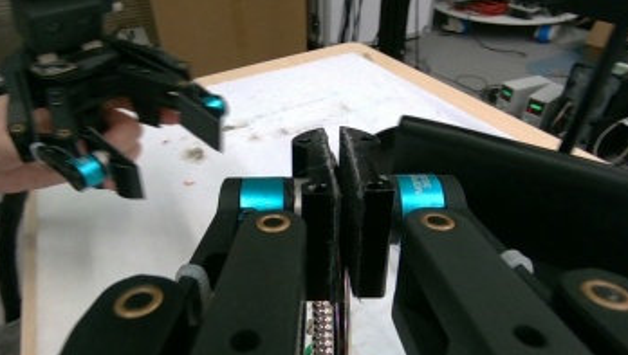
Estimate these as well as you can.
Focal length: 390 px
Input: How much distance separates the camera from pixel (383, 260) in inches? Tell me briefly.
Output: 3.6 inches from the camera.
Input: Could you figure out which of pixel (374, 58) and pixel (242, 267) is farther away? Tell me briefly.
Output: Pixel (374, 58) is farther.
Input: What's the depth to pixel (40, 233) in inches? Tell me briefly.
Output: Estimated at 13.9 inches.
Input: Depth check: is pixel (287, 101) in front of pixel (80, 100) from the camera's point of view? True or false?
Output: false
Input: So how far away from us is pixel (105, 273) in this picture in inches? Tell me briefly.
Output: 12.5 inches.
